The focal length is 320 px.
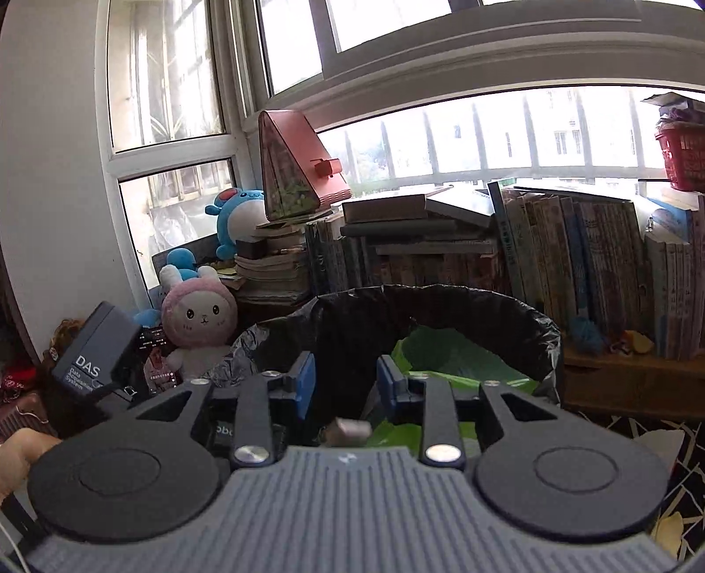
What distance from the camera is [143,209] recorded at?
0.719m

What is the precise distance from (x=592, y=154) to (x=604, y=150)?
3.0 cm

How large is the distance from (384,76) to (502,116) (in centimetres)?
25.4

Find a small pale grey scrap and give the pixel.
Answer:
[350, 430]

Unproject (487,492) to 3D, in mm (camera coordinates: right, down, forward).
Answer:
(24, 36, 44)

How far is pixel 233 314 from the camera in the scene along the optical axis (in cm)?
64.6

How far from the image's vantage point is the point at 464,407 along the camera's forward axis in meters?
0.082

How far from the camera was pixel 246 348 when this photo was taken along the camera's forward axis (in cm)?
28.0

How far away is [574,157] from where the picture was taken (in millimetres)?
499

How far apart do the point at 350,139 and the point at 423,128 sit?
20.2cm

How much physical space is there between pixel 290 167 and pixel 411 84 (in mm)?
297

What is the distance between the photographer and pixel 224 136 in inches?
34.13

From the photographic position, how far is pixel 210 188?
2.869 ft

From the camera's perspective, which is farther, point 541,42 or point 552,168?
point 552,168

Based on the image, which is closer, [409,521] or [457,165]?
[409,521]

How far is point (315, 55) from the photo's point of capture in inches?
28.01

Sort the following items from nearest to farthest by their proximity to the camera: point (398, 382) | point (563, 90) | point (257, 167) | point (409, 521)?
point (409, 521) < point (398, 382) < point (563, 90) < point (257, 167)

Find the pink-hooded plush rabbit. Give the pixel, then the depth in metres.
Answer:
(198, 312), 0.591 metres

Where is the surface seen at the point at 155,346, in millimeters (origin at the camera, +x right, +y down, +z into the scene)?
(-408, 141, 603)
